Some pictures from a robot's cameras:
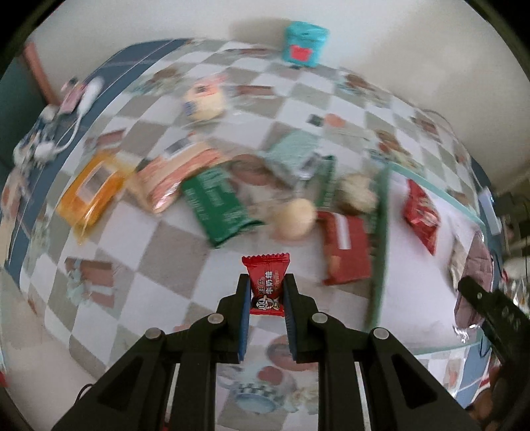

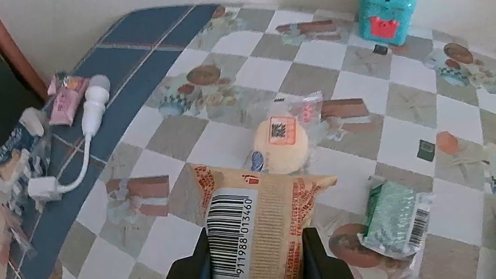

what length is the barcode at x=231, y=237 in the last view about 1.2 in
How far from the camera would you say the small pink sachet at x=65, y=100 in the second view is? about 15.1 in
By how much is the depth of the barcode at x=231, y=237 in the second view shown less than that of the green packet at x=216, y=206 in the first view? 3.2 in
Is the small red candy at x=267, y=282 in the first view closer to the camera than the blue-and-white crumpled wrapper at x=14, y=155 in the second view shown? yes
